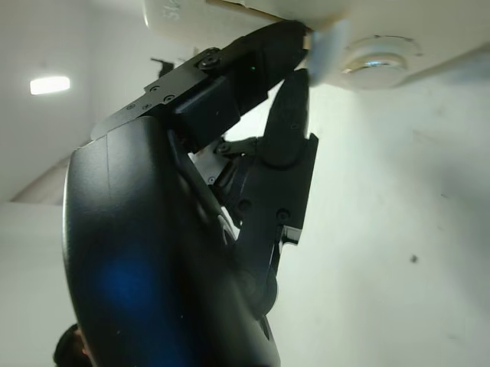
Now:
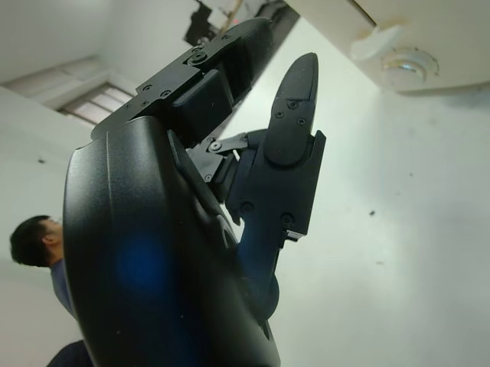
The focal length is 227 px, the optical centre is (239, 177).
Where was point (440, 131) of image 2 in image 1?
[456, 122]
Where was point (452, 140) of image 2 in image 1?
[480, 132]
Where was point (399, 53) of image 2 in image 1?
[355, 49]
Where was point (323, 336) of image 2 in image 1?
out of view
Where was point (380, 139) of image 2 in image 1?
[380, 150]
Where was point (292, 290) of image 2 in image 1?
out of view
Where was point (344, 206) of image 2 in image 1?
[371, 248]
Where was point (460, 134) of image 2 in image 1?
[488, 120]
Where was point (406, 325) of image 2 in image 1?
out of view
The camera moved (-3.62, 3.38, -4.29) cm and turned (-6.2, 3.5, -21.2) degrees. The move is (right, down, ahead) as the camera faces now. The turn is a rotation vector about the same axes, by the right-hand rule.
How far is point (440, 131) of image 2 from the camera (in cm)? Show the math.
Match in image 1: (456, 122)
Lens distortion: small
Without the rotation = (456, 122) rotated by (6.2, -3.5, 21.2) degrees = (443, 177)
Shift in y = 177 − 131 = 46 px
Pixels from centre = 177 − 177 = 0 px
Depth = (focal length × move down − pixels from centre × move ahead) / shift = (227 × 3.38 − 0 × (-4.29)) / 46 = (767.26 − 0) / 46 = 767.26 / 46 = 16.7 cm
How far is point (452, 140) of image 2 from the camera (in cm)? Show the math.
Match in image 1: (480, 132)
Lens distortion: too large to triangulate
Estimated depth ≈ 15.2 cm
